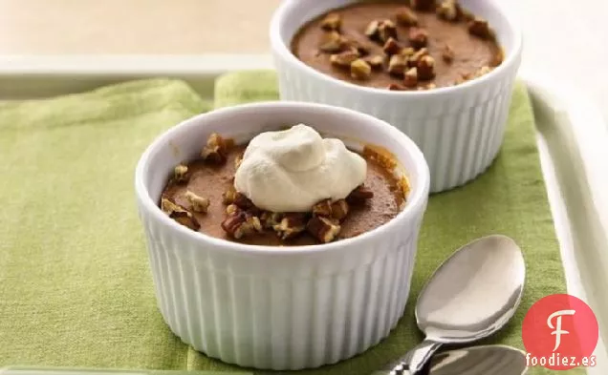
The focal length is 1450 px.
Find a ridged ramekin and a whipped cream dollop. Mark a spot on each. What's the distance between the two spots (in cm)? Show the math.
Ridged ramekin: pixel (270, 277), depth: about 43.6 cm
Whipped cream dollop: pixel (297, 170), depth: about 45.7 cm
Offset in the image plane: about 3.3 cm
Depth offset = 45.7 - 43.6 = 2.1 cm
Distance = sqrt(offset in the image plane^2 + depth offset^2) = sqrt(3.3^2 + 2.1^2) = 3.9 cm
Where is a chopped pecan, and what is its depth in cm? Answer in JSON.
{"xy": [241, 224], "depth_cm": 45.2}
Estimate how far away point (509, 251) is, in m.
0.49
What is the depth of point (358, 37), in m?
0.58
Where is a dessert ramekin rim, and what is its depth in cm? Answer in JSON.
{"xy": [293, 250], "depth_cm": 43.2}
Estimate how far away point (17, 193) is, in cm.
54.5
